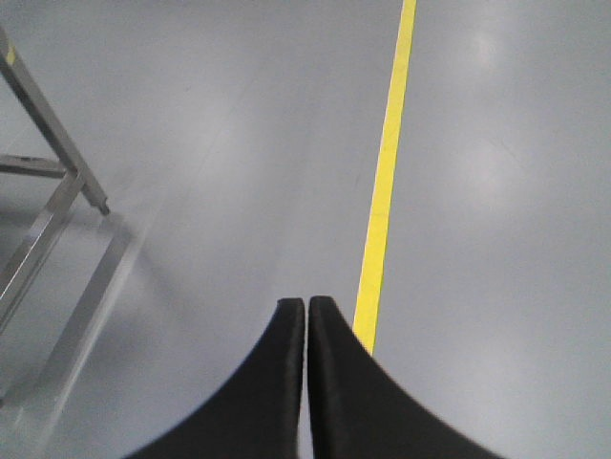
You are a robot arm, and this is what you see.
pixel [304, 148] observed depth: 157.5cm
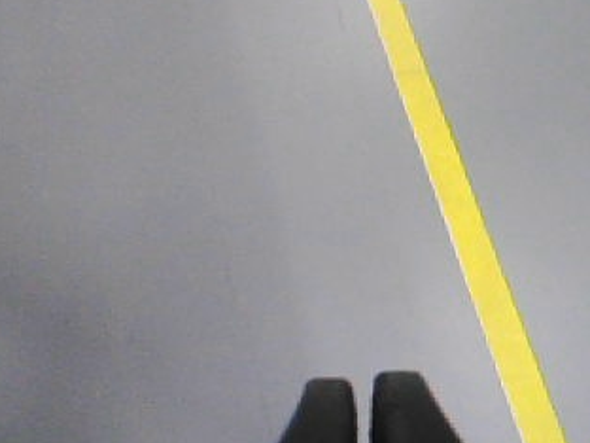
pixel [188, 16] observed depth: 142.4cm
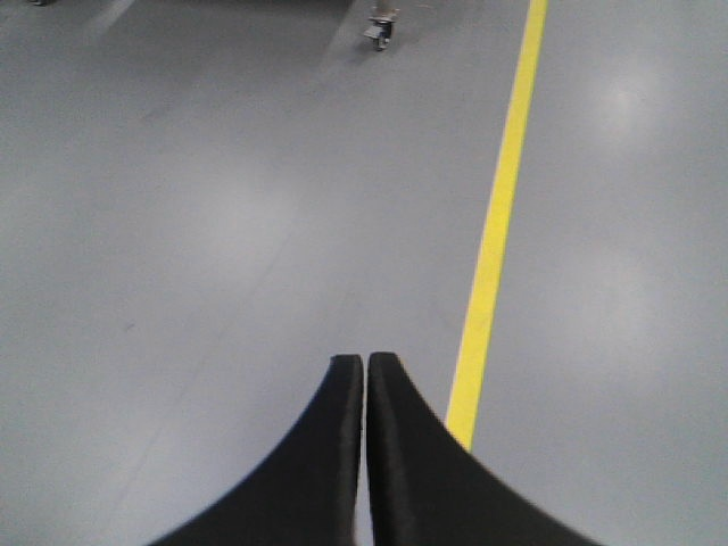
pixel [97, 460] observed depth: 113.0cm
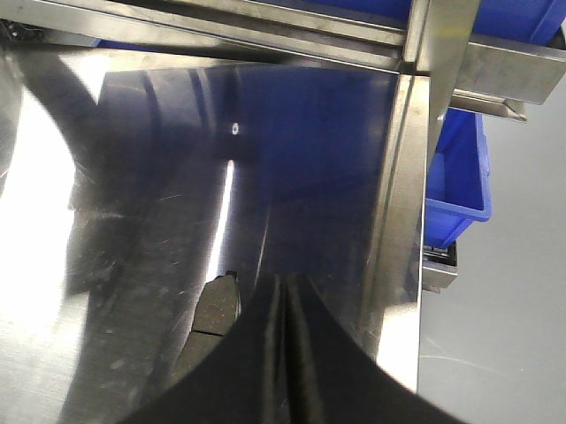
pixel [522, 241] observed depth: 127.5cm
